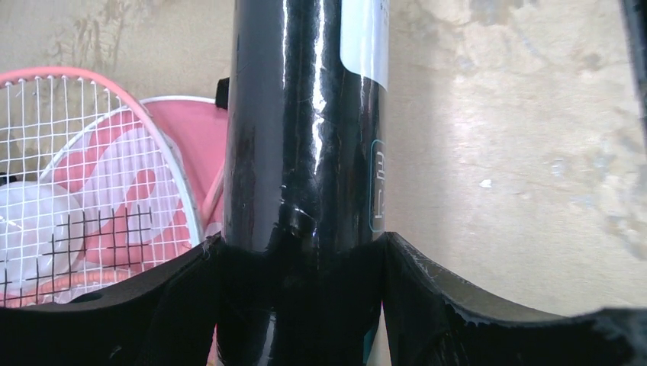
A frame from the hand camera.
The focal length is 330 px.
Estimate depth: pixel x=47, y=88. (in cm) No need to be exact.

24cm

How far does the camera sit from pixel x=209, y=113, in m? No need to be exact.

0.21m

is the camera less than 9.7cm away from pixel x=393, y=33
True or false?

false

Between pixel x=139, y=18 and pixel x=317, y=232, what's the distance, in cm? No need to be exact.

25cm

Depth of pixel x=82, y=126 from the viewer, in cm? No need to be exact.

23cm

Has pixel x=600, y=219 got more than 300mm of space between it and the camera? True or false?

false

